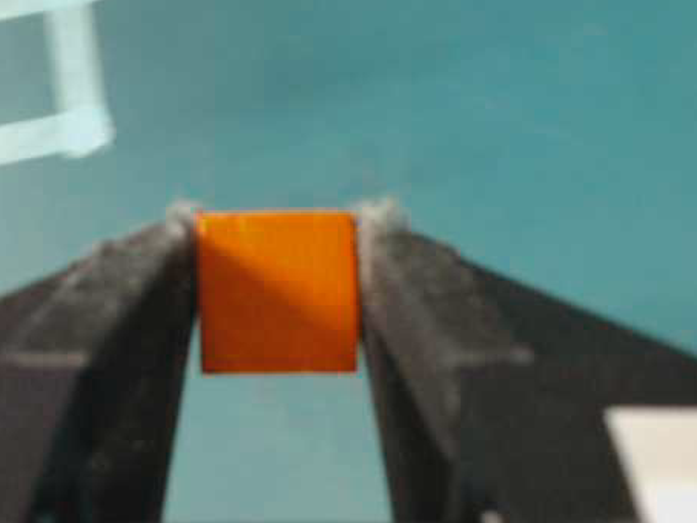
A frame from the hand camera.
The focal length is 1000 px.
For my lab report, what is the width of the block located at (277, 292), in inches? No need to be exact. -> About 1 in across.
